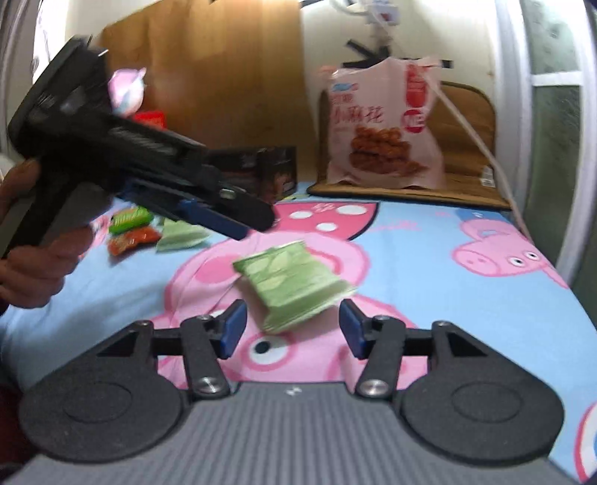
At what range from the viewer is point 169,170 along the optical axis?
0.094 meters

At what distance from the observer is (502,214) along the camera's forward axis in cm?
30.1

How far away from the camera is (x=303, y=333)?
0.143 metres

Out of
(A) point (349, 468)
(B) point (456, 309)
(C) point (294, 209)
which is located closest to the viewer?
(A) point (349, 468)

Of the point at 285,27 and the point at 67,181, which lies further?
the point at 285,27

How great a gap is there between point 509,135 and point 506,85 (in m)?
0.103

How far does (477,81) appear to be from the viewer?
1.279 feet

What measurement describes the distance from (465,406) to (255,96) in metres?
0.578

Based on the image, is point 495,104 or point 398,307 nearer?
point 398,307

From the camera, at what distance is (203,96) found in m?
0.536

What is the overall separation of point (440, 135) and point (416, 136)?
4.05 inches

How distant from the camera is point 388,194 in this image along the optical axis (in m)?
0.375

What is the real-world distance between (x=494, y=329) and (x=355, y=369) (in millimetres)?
90

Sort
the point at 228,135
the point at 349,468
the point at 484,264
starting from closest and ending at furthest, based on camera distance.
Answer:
the point at 349,468 < the point at 484,264 < the point at 228,135

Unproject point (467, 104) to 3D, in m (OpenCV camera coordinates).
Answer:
(0.332, -0.257, 0.405)

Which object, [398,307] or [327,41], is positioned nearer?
[398,307]

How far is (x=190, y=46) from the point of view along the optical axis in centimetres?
49.6

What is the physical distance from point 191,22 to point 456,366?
0.735 meters

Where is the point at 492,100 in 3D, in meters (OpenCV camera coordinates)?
(0.397, -0.278, 0.393)

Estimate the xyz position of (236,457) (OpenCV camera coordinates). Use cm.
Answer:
(-1.0, 3.8, 3.7)

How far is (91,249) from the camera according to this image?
0.300m

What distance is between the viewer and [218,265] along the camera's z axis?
236 mm

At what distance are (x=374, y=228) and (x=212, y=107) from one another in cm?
46.1
